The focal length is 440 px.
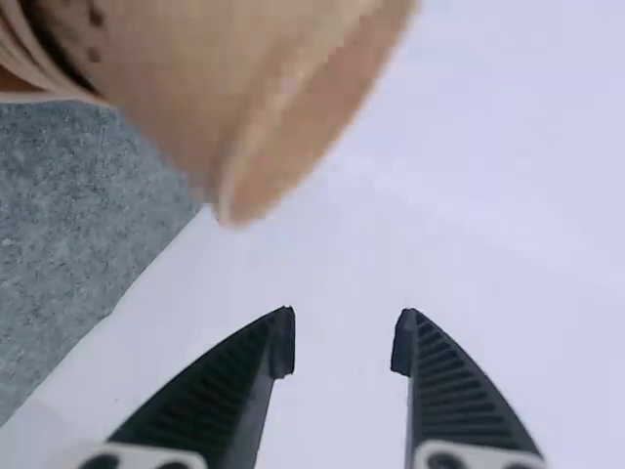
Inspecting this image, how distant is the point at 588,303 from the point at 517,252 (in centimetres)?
9.2

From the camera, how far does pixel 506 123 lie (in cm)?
45.0

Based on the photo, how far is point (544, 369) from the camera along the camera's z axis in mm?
475

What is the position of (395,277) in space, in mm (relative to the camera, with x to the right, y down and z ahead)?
(98, 53, 494)

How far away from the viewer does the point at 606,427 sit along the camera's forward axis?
460 mm

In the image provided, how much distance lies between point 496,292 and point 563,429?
0.152 m

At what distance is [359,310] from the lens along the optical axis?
47.7cm

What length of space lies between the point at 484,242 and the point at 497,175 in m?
0.084

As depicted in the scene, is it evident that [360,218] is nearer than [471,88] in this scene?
No

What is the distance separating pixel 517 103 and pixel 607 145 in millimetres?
99

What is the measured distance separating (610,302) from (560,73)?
0.862ft

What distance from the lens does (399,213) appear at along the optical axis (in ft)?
1.727

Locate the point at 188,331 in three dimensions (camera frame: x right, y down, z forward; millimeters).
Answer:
(-123, 105, 461)

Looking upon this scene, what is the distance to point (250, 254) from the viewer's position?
49.3cm

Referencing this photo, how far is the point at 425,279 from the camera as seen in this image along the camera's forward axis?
497 mm

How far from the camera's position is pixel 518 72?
0.426 m

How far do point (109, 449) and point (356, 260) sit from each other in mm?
436

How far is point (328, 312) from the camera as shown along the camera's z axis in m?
0.474

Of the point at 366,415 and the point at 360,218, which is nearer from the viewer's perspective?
the point at 366,415

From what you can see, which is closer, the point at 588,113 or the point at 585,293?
the point at 588,113

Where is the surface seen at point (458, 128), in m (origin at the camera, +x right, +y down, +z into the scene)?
(0.158, -0.107, 0.467)
